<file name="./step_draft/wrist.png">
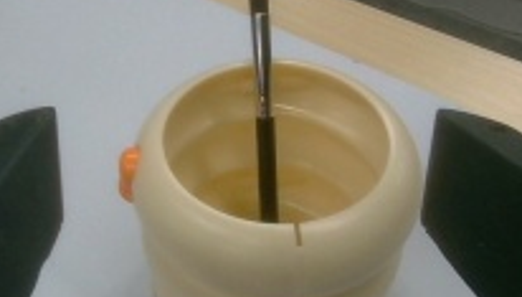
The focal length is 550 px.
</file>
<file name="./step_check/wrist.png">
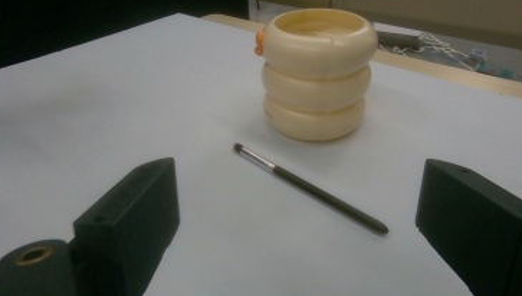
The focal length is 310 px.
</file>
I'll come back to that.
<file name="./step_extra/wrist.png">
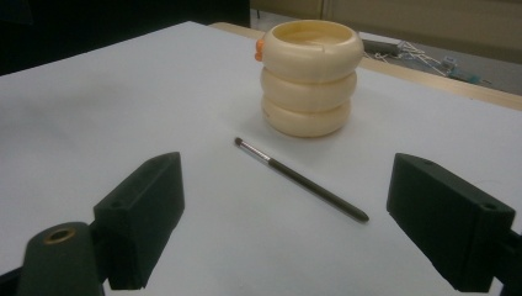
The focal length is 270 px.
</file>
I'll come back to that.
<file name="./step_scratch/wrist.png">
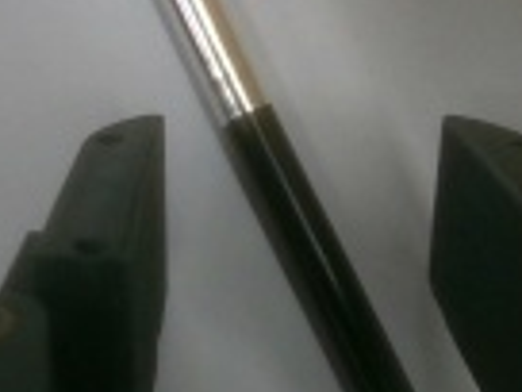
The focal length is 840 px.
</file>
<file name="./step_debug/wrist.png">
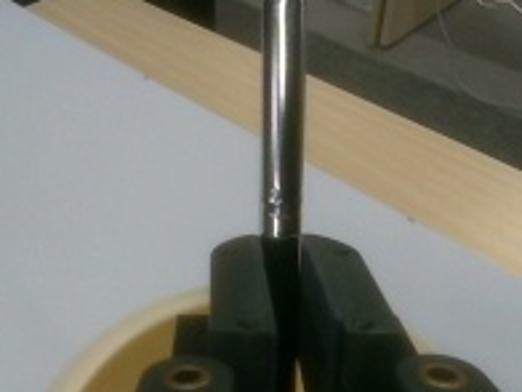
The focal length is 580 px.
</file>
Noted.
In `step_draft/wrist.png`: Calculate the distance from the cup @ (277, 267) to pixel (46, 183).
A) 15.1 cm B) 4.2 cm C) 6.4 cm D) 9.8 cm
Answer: D)
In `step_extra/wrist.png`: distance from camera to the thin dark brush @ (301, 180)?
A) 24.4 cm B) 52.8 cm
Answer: A)
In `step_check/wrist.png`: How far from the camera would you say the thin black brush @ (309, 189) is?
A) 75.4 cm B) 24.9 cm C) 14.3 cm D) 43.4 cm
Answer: B)
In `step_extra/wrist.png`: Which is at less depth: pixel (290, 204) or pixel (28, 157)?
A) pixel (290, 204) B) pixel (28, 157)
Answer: A)
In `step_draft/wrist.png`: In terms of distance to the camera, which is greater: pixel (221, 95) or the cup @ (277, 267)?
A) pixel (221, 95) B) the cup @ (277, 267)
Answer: A)
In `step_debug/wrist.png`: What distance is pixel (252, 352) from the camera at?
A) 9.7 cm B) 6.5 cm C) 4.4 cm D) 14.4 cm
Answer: B)
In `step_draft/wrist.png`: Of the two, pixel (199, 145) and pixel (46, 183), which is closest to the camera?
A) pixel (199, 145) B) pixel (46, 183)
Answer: B)
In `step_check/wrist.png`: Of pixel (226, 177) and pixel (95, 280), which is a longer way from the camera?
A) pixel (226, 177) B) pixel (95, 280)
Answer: A)
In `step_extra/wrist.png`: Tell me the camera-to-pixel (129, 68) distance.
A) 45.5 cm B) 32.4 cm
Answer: A)
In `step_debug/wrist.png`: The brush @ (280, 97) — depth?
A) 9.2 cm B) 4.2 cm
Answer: A)
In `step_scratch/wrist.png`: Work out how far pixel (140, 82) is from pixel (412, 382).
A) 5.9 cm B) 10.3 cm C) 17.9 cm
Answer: A)
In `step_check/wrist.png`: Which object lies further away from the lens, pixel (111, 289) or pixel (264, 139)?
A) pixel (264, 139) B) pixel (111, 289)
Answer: A)
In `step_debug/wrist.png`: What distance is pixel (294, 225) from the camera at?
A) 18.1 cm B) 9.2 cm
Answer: B)
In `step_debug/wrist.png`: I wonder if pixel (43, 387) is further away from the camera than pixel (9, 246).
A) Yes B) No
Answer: B)
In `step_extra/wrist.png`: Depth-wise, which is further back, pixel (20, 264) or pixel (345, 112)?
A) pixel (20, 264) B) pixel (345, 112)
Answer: B)
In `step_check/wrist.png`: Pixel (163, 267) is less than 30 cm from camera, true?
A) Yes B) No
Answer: A)
